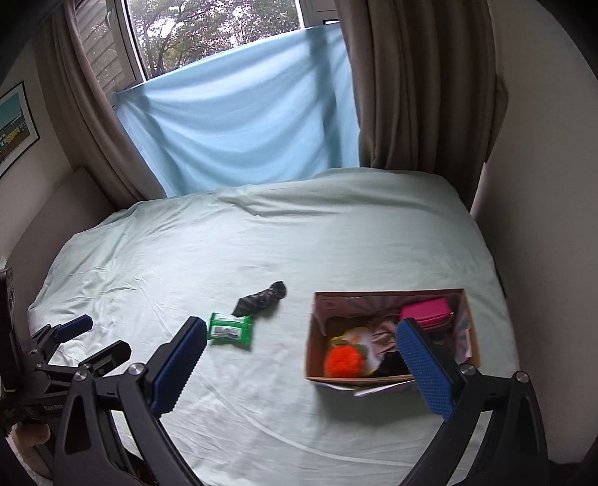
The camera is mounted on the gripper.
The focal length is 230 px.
which of the point at 406,431 and the point at 410,139 does the camera see from farther away
The point at 410,139
How far away does the point at 419,201 sit from the point where this was shot?
61.1 cm
Does the point at 396,161 sit beyond the 53 cm mark from the camera? Return a boolean.
True
